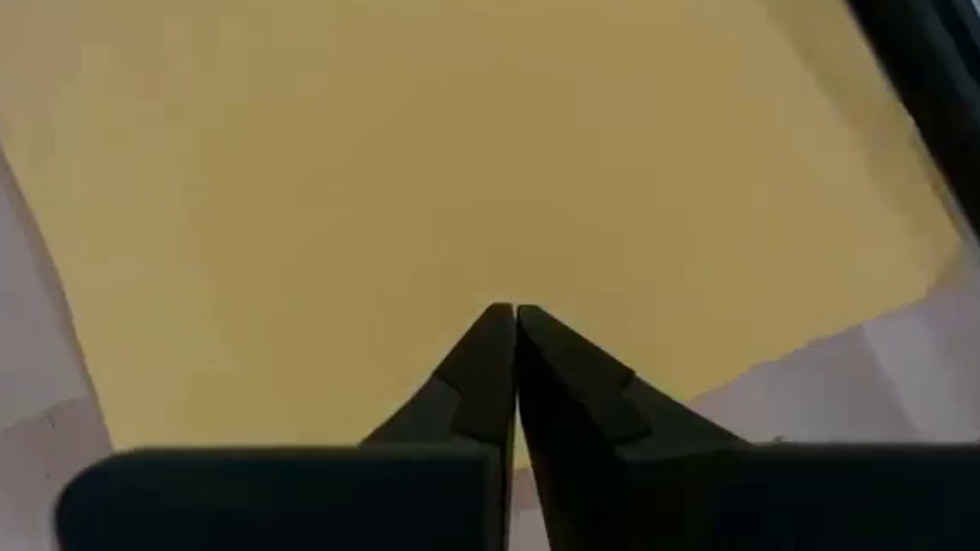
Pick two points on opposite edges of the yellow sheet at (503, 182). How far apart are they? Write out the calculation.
True size ≈ 32.7 cm
Edge pixels: (23, 194), (934, 173)
Size in the image = √((934 − 23)² + (194 − 173)²) = 911 px
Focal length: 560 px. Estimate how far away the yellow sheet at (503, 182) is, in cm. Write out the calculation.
Depth = focal length × true size / size in the image = 560 × 32.7 / 911 = 20.1 cm
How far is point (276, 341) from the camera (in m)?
0.195
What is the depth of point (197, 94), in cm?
20.2
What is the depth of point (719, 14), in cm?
20.1
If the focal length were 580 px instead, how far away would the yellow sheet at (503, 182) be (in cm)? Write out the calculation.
Depth = focal length × true size / size in the image = 580 × 32.7 / 911 = 20.8 cm
